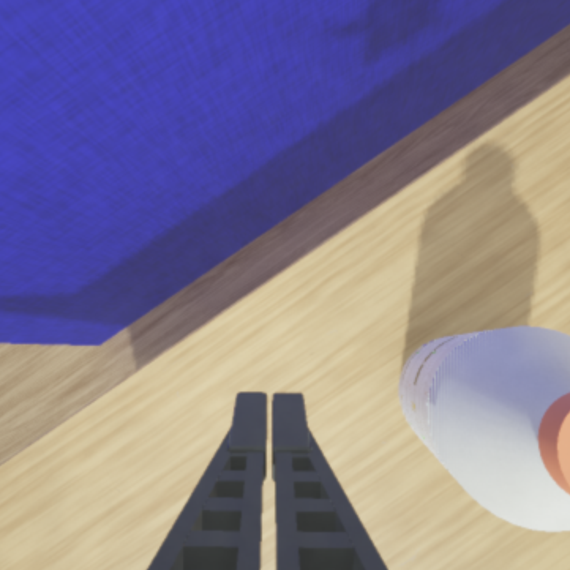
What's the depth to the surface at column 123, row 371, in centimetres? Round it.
126 centimetres.

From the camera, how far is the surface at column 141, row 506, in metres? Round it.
0.33 metres.

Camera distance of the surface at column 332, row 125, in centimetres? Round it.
92 centimetres.

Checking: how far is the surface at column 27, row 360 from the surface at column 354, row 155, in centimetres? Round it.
100 centimetres.

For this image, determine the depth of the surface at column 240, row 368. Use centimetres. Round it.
33 centimetres.

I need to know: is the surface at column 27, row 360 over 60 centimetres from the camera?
Yes.

